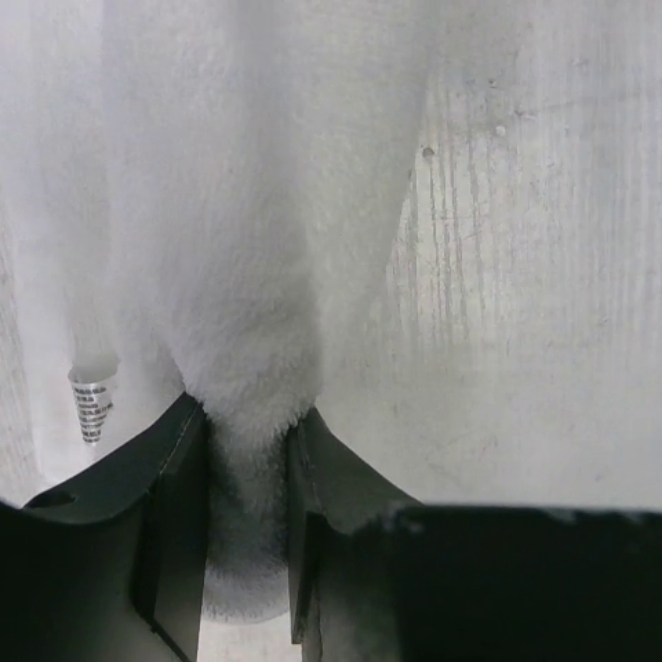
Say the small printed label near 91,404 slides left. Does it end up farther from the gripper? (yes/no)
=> Yes.
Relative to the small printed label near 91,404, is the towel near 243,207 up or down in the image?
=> Up.
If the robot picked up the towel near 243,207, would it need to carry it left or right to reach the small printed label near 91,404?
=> Left.
